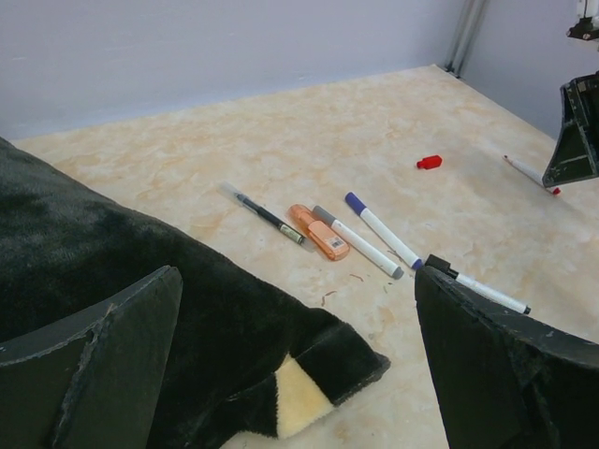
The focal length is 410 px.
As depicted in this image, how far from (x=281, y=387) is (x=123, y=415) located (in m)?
0.18

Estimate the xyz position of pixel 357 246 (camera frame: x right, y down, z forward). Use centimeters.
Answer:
(6.1, 2.3, 42.5)

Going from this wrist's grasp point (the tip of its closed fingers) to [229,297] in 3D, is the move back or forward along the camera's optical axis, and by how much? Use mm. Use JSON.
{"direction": "forward", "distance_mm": 77}

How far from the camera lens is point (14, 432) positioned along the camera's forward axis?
0.206 ft

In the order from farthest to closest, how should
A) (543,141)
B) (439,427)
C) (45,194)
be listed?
(543,141)
(439,427)
(45,194)

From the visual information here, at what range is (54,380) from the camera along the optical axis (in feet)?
0.24

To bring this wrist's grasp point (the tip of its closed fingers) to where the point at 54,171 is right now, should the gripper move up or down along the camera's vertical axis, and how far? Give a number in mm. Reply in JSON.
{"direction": "up", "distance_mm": 53}

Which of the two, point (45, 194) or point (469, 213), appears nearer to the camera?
point (45, 194)

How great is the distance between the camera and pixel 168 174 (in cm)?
49.4

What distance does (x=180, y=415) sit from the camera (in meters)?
0.21

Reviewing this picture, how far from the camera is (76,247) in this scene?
7.27 inches

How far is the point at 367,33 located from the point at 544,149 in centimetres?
34.5

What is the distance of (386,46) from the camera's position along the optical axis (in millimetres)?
735

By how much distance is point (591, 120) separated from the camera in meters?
0.41

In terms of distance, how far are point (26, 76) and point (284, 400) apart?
51.6 cm

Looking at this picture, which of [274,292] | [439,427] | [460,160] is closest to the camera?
[274,292]

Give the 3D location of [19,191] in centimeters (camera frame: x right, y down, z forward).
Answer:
(-14.3, -1.7, 20.4)

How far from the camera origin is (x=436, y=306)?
12.5cm

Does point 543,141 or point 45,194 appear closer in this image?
point 45,194

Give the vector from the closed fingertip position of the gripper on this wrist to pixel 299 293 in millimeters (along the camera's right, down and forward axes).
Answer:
(1, 46, 234)

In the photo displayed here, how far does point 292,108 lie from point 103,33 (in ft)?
0.91

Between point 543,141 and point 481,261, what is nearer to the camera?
point 481,261

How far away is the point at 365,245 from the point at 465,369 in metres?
0.32

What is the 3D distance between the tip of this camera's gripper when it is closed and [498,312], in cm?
7.1

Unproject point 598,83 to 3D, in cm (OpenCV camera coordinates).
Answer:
(28.7, -13.5, 38.5)

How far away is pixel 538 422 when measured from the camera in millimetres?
73

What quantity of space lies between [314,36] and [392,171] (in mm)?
287
